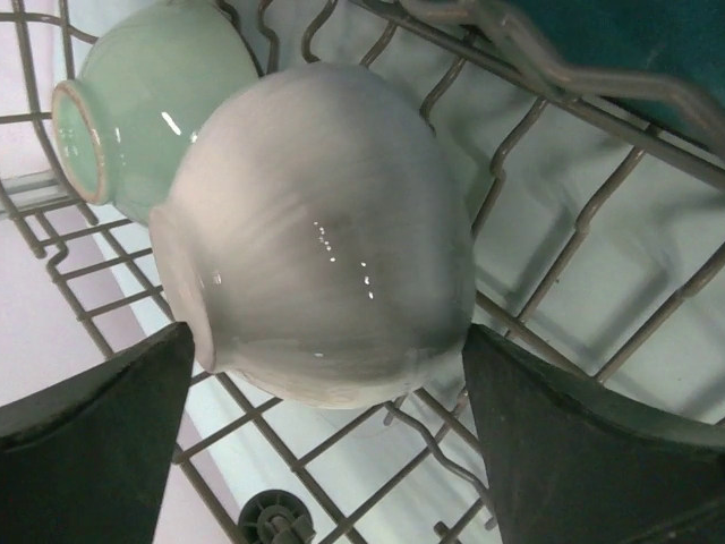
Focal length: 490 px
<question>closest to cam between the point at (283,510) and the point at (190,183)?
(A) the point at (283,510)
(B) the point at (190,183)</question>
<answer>(B)</answer>
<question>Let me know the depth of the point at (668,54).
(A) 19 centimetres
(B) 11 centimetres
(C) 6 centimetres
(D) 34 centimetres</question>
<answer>(B)</answer>
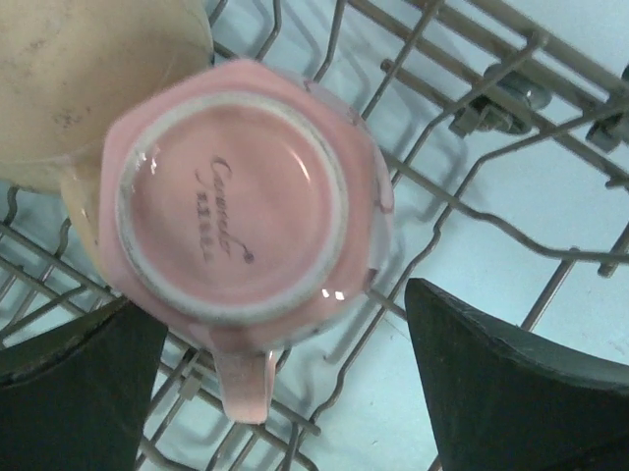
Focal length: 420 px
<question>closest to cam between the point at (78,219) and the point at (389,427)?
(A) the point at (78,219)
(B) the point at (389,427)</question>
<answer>(A)</answer>
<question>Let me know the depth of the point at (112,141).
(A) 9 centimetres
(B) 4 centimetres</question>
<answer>(A)</answer>
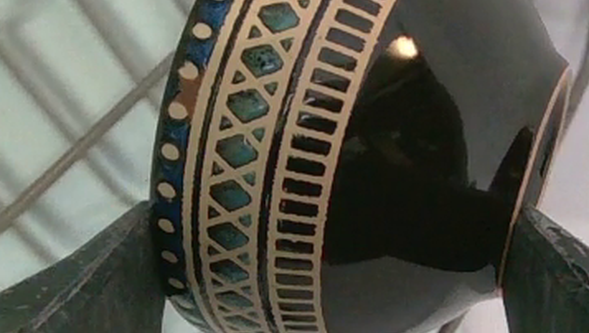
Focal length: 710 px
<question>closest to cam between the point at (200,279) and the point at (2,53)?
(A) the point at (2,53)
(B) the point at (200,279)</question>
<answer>(B)</answer>
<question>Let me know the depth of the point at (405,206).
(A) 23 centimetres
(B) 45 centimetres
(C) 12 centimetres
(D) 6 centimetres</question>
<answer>(C)</answer>
